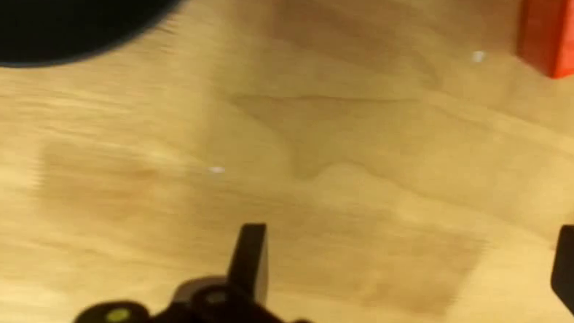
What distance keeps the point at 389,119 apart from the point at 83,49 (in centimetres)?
16.3

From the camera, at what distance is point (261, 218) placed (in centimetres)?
31.7

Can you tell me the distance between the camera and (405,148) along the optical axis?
1.004ft

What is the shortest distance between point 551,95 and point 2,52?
0.272m

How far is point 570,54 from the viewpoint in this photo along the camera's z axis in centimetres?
24.8

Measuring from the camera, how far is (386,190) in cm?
31.7

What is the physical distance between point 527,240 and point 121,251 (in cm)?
26.0

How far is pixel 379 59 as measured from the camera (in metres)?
0.281

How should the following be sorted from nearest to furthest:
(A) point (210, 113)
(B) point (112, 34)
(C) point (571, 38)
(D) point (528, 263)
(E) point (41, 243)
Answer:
(B) point (112, 34) → (C) point (571, 38) → (A) point (210, 113) → (E) point (41, 243) → (D) point (528, 263)

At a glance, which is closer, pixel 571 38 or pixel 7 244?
pixel 571 38

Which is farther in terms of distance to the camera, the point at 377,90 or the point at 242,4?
the point at 377,90

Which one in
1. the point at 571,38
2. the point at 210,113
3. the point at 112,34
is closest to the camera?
the point at 112,34

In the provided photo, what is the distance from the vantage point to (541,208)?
1.102 feet

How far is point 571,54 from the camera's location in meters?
0.248

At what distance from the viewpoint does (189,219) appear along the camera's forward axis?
1.022 feet

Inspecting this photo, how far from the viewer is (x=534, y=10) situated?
0.875ft

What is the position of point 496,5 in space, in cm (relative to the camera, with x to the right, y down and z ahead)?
(10.8, -8.0, 27.5)

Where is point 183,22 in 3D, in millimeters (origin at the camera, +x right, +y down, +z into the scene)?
(-49, -66, 264)

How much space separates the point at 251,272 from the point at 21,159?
20.7cm

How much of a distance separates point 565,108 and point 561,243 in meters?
0.184

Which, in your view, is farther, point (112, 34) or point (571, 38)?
point (571, 38)

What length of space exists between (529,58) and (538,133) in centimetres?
5.7

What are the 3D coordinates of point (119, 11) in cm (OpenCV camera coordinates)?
(-6.3, -5.6, 21.1)
